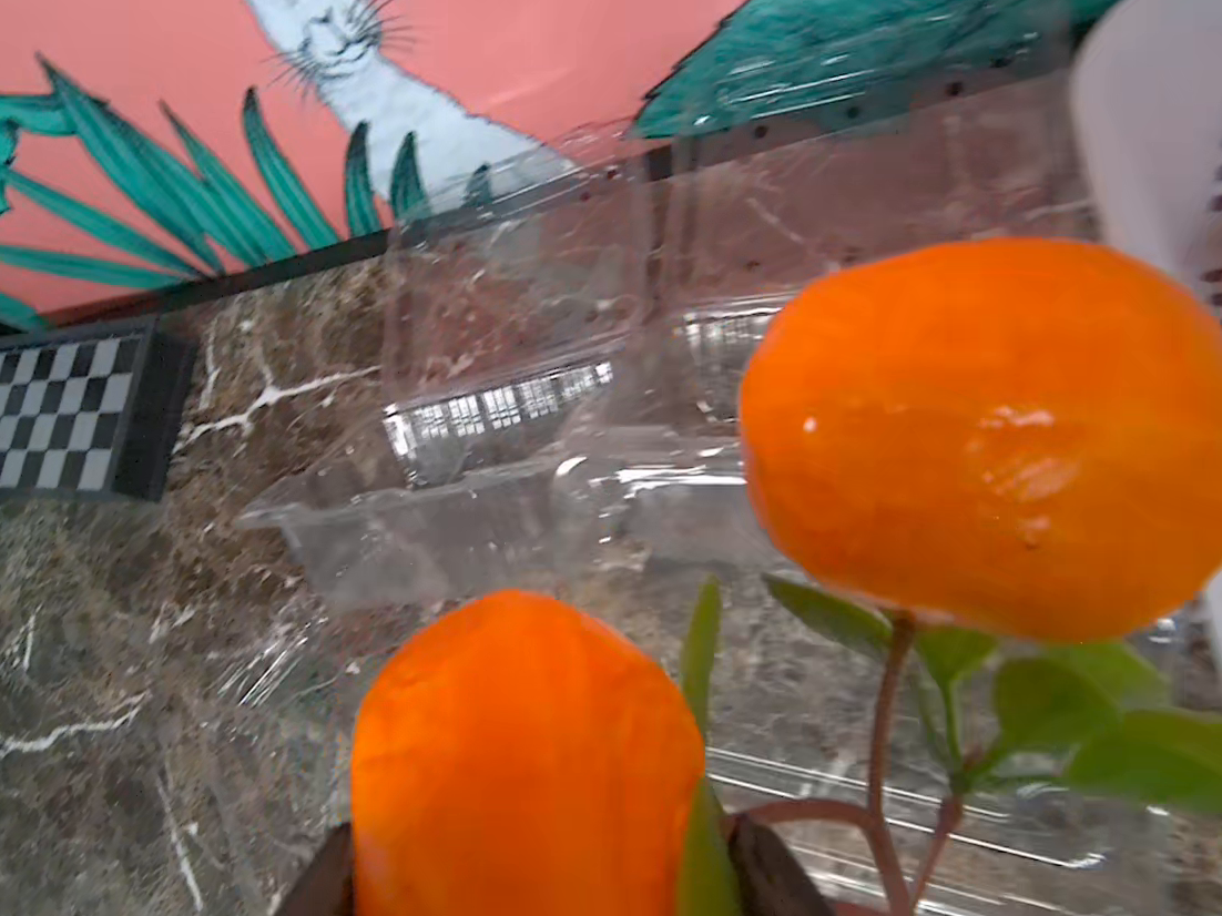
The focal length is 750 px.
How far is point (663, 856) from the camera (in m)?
0.079
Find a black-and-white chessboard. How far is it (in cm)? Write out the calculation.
Location: (78, 397)
Edge pixels: (65, 494), (72, 328)
Apparent size = sqrt((72 - 65)**2 + (494 - 328)**2) = 166 px
Real size ~ 13.2 cm
Depth = focal length * real size / apparent size = 750 * 13.2 / 166 = 59.6 cm
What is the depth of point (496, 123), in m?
0.428
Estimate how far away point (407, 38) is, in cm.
37.9
